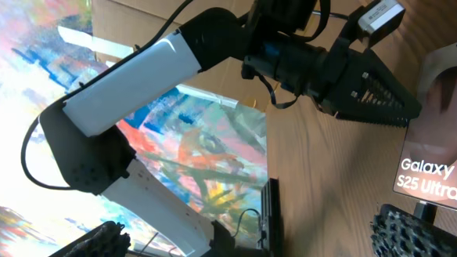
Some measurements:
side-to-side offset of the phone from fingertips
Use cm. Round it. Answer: My estimate is 19 cm to the right.
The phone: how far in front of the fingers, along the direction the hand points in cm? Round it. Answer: About 14 cm along the axis.
